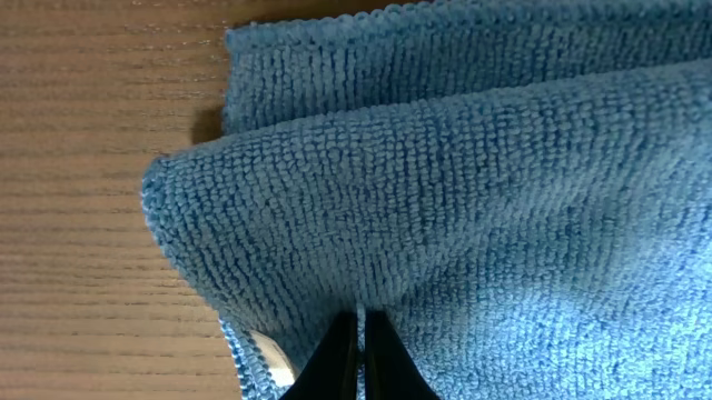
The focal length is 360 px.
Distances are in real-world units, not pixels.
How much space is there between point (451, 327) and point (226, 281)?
5.4 centimetres

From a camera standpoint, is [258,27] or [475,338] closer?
[258,27]

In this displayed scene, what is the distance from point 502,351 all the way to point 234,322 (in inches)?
2.63

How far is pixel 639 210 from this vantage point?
76 mm

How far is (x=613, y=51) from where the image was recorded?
70 mm

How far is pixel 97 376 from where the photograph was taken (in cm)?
10.6

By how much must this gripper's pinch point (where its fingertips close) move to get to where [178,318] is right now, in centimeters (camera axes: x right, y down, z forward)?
(-4.8, -0.2, 0.1)

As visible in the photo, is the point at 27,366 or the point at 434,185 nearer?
the point at 434,185

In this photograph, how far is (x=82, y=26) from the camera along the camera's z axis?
0.231 ft

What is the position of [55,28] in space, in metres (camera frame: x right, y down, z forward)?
(-0.060, -0.034, 0.071)

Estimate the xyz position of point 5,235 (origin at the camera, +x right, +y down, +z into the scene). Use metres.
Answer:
(-0.088, 0.008, 0.089)

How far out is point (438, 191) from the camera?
7.1 centimetres

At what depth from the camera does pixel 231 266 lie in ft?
0.251

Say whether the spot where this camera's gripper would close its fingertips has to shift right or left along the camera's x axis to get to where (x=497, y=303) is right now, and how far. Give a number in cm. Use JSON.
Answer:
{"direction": "right", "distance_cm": 3.4}

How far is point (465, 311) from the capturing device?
0.282 ft

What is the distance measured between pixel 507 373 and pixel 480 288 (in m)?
0.030

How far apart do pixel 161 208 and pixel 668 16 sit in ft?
0.347

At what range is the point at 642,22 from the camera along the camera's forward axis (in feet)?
0.226

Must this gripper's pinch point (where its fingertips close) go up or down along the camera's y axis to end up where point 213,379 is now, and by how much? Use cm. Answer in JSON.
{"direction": "down", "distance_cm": 1.8}

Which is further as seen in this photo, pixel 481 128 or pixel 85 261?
pixel 85 261

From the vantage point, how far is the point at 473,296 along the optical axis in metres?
0.084

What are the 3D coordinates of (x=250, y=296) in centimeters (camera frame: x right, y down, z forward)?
(-2.4, 2.1, 8.0)

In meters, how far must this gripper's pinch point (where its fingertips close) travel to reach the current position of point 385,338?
0.022

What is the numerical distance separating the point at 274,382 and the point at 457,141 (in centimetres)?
7.8
